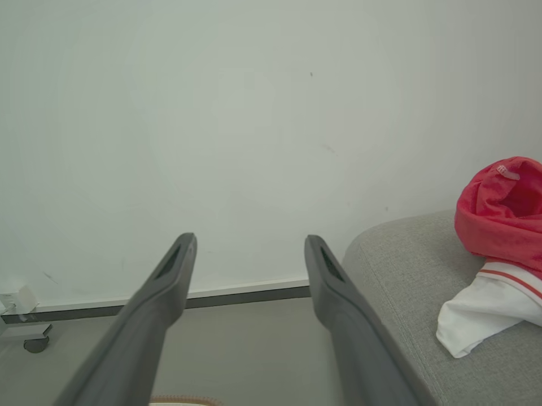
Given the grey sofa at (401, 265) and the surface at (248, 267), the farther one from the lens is the surface at (248, 267).
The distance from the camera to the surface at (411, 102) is 62.1 cm.
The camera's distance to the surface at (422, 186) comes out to 68.8 cm.
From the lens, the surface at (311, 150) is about 66.3 cm away.
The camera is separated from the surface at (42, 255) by 78.7 cm.
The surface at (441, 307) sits 28.8 cm from the camera.
